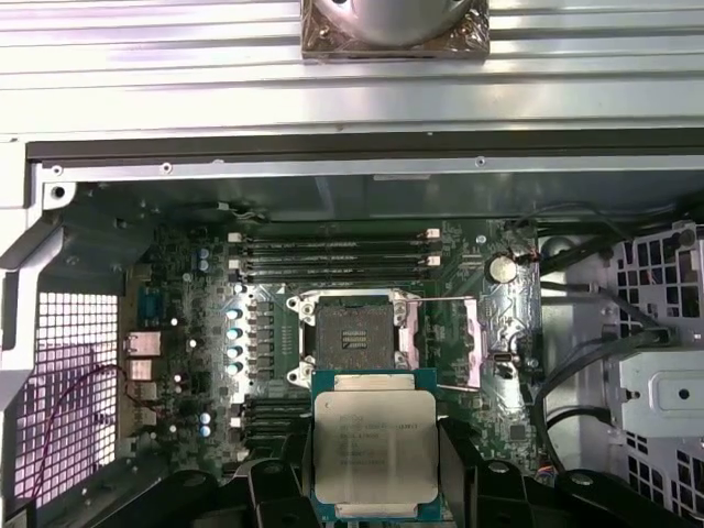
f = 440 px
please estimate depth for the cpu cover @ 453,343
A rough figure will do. 0.33m
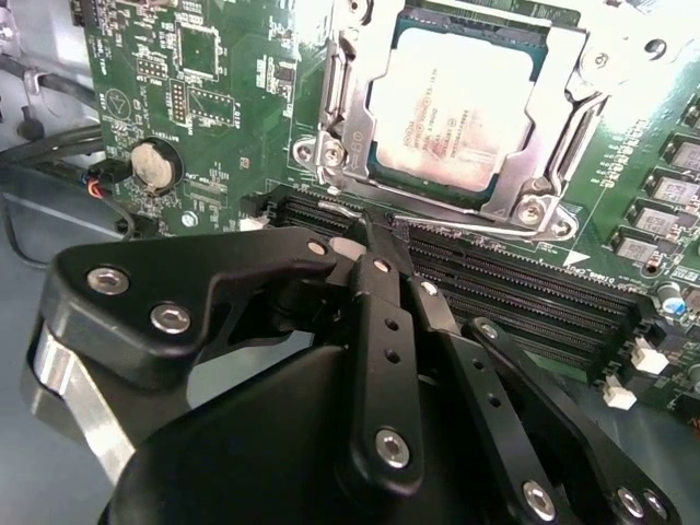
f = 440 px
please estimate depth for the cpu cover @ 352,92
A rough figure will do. 0.14m
